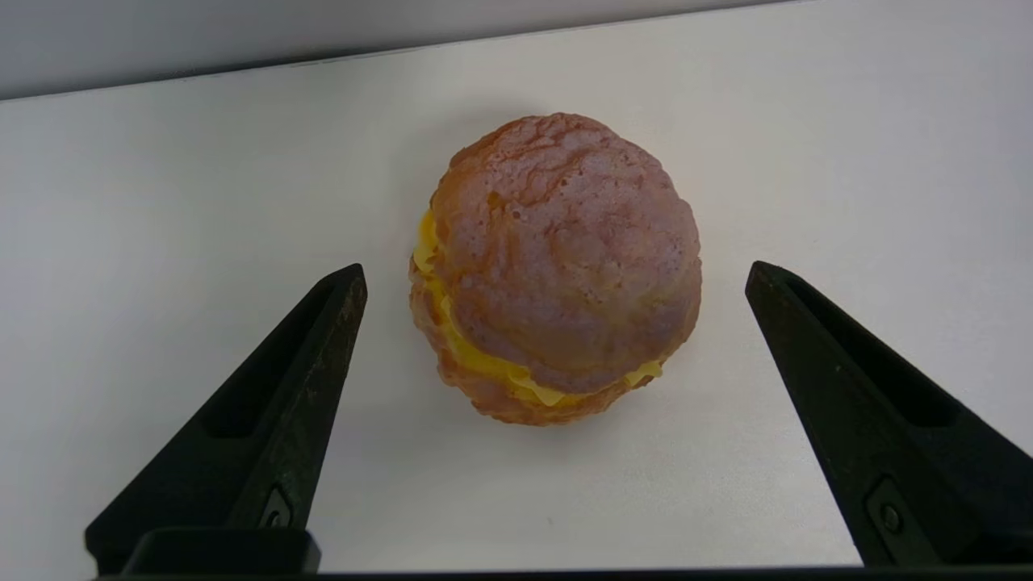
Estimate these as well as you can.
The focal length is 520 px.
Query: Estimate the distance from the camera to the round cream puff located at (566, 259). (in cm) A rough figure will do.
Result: 10 cm.
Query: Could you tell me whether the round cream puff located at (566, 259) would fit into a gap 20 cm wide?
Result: Yes.
